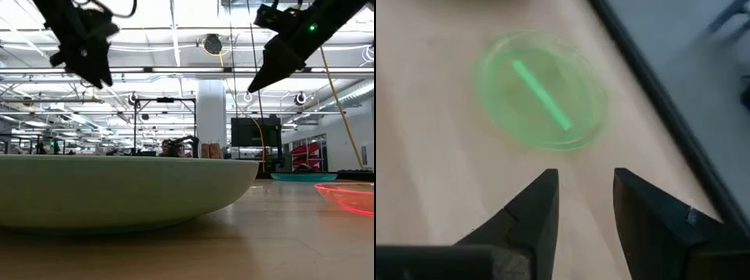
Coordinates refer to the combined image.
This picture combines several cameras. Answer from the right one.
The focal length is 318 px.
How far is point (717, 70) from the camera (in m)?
2.27
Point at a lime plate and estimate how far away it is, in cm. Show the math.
Pixel: (540, 106)
Edge pixels: (488, 50), (595, 134)
Apparent size = √((595 − 488)² + (134 − 50)²) = 136 px
Physical size ≈ 15.2 cm
Depth = focal length × physical size ÷ apparent size = 318 × 15.2 ÷ 136 = 35.5 cm
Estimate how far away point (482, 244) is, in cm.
5.8
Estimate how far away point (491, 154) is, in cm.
29.0
